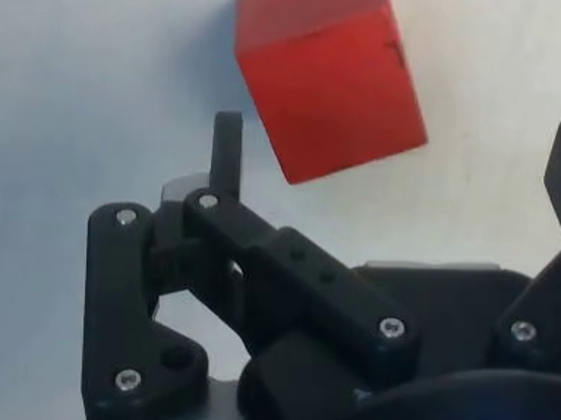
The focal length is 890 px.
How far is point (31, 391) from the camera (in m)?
0.417
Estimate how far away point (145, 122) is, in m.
0.337
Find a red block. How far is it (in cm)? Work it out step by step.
Pixel: (320, 49)
Endpoints: (250, 91), (400, 45)
Apparent span = √((400 - 250)² + (91 - 45)²) = 157 px
Real span ≈ 4.7 cm
Depth = focal length × real span / apparent span = 890 × 4.7 / 157 = 26.6 cm
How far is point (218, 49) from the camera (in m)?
0.321
